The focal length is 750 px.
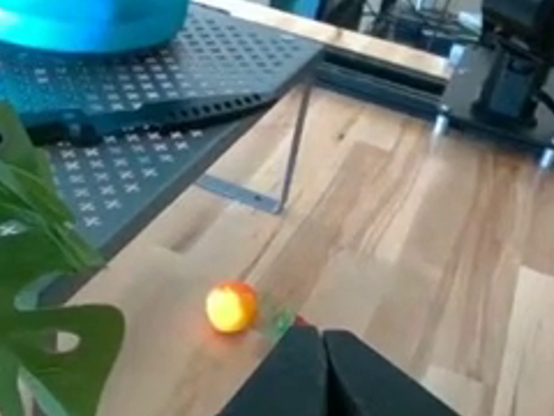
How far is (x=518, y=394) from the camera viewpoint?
1.538 feet

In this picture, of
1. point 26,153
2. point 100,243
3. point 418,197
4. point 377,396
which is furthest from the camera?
point 418,197

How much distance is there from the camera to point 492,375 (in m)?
0.477

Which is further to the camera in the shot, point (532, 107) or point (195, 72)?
point (532, 107)

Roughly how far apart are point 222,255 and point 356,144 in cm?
23.0

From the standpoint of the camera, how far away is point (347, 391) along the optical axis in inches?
3.29

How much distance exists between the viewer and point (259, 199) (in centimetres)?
60.4

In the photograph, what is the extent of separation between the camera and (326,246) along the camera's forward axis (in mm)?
567

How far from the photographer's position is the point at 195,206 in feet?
1.904

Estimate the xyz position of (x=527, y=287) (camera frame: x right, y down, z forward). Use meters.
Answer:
(0.186, 0.060, 0.563)

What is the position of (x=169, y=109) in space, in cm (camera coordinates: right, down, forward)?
(-5.7, -5.1, 39.5)

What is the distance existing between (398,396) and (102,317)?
0.170m

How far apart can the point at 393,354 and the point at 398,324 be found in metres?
0.032

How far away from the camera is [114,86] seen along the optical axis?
41.1 cm

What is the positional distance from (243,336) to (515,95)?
1.354 feet

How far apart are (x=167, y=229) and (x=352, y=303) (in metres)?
0.146

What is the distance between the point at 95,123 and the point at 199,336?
0.522 feet

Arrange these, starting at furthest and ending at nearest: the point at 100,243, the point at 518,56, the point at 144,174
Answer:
the point at 518,56 > the point at 144,174 > the point at 100,243

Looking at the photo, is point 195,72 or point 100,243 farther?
point 195,72

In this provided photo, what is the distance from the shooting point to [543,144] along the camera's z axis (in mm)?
737

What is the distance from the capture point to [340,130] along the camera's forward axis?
28.75 inches

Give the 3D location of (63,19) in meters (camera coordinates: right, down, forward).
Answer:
(-0.117, -0.102, 0.407)

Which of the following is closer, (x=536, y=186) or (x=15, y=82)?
(x=15, y=82)
